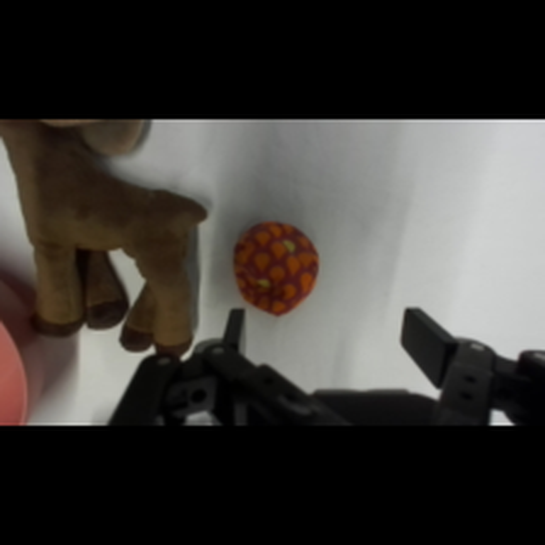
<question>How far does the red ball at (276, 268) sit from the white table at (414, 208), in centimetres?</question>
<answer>It's about 14.2 cm.</answer>
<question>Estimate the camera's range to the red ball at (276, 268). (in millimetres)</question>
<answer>Depth: 195 mm.</answer>
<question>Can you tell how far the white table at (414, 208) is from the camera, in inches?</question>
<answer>9.9 in from the camera.</answer>
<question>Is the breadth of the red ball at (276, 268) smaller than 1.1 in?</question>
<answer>No.</answer>
